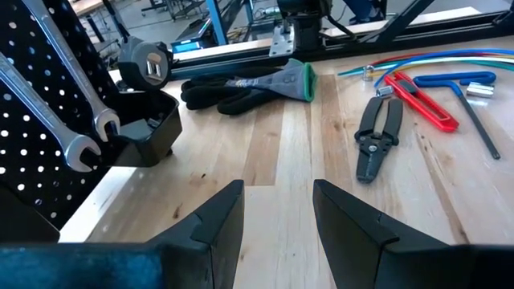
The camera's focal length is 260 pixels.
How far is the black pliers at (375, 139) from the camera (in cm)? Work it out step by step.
Real span: about 5.0 cm
Endpoints: (355, 137), (398, 143)
Span in pixels = sqrt((398 - 355)^2 + (143 - 137)^2) = 43 px
Depth = focal length * real span / span in pixels = 260 * 5.0 / 43 = 30.2 cm
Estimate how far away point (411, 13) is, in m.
0.453
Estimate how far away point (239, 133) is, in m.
0.399
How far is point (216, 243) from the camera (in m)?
0.060
